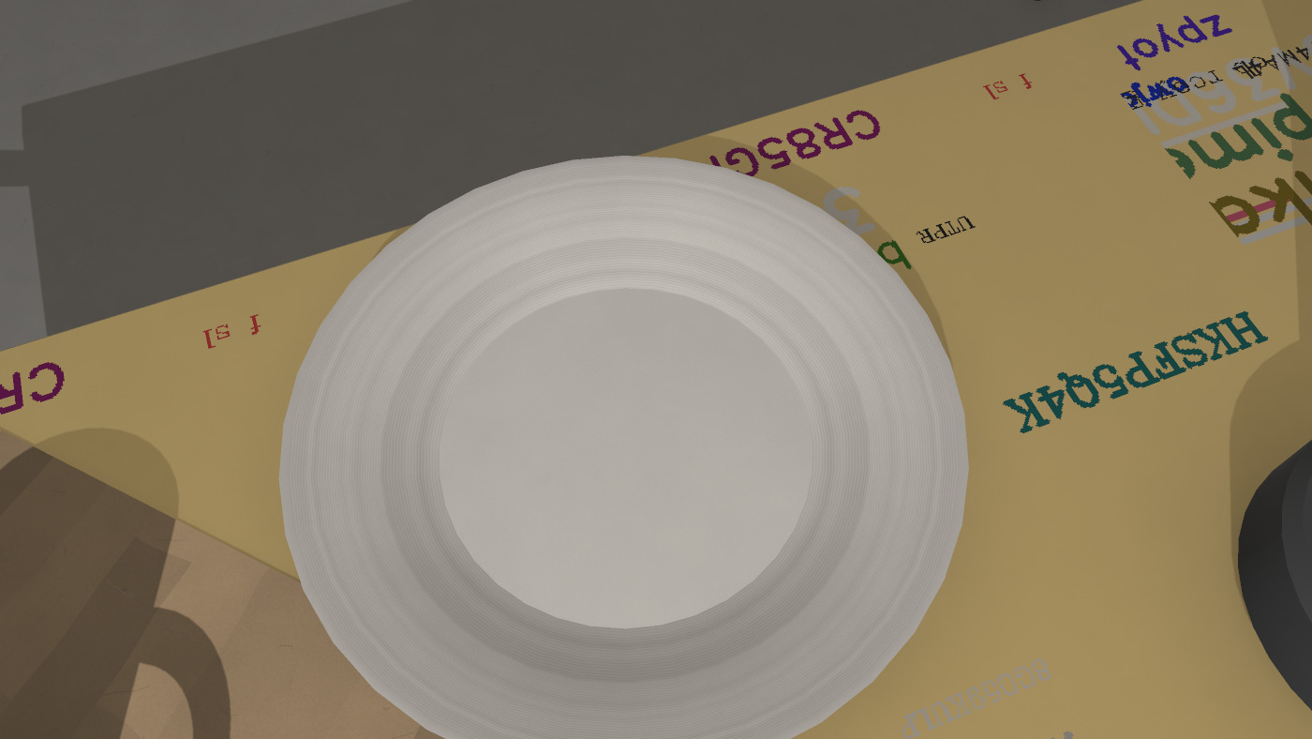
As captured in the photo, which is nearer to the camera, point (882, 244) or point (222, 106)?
point (882, 244)

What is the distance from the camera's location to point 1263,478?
0.349 metres

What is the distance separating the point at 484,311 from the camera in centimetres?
37.5

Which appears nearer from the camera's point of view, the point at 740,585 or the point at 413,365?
the point at 740,585

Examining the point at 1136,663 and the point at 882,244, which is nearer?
the point at 1136,663

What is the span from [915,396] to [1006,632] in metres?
0.079

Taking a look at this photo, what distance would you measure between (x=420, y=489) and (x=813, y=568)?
13.0cm

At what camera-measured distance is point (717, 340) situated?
1.221 feet

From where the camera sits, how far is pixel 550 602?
1.071 ft

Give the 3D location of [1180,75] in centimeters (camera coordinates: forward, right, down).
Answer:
(43.8, 22.0, -12.3)

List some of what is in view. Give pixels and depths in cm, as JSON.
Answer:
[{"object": "plate", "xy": [623, 459], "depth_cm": 35.0}]

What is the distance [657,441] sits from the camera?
35.3 cm

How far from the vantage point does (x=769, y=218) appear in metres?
0.380

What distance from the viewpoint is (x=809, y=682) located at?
299 millimetres

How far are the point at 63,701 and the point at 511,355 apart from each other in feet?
0.571

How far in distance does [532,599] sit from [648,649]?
0.130 ft

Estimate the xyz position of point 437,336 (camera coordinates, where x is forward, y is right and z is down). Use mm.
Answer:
(368, -77, -12)

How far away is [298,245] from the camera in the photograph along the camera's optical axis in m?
1.444
